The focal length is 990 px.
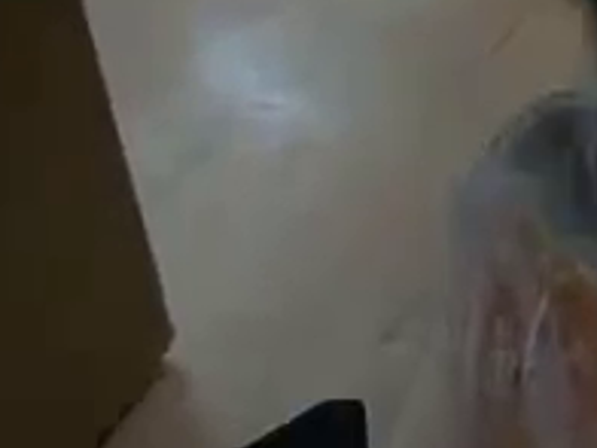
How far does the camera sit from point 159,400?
0.331m

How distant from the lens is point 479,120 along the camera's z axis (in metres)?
0.453

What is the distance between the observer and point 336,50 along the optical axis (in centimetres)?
52.5

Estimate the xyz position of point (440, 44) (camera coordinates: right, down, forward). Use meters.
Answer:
(0.074, -0.094, 0.518)

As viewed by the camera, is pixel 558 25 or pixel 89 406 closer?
pixel 89 406

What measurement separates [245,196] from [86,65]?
0.484ft

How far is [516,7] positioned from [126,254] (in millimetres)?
322

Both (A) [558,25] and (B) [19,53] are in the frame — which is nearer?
(B) [19,53]

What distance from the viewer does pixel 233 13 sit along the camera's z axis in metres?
0.570

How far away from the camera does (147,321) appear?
32.6cm

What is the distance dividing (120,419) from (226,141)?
6.60 inches

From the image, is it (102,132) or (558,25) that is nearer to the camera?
(102,132)

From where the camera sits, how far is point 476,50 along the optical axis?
0.511m

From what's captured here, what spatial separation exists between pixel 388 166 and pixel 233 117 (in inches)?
3.37

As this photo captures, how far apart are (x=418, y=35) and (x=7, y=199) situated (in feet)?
1.029

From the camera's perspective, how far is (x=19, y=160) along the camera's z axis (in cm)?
26.3

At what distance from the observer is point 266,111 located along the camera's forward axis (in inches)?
18.79

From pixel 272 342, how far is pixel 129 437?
0.183 ft

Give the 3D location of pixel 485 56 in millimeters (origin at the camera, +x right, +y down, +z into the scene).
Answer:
(96, -86, 504)

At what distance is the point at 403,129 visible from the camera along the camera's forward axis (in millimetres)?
452

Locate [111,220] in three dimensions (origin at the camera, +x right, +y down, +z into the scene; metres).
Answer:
(-0.051, 0.000, 0.301)
